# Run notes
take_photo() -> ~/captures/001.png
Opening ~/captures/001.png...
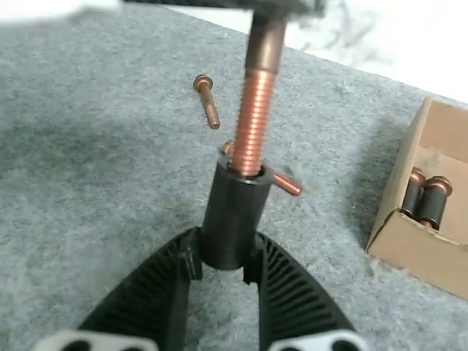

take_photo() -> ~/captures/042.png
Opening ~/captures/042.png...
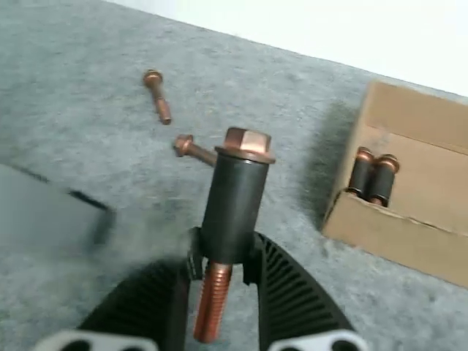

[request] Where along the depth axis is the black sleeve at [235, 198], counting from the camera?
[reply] 10.7 centimeters.
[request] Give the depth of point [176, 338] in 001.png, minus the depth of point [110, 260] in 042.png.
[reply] -11.6 centimeters.
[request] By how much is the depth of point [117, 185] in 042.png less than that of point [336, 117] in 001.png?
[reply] 10.0 centimeters.
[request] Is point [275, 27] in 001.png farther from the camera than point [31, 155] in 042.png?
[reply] No.
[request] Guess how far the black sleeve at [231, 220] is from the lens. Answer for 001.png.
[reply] 10.5 centimeters.
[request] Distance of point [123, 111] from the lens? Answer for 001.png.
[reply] 31.3 centimeters.
